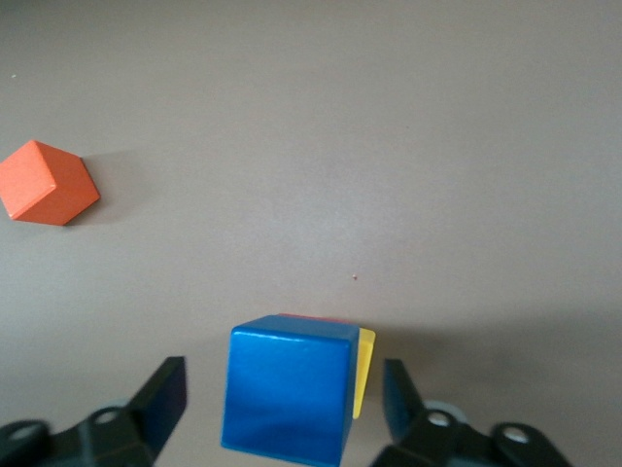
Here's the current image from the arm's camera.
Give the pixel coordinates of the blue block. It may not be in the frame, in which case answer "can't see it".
(289, 394)

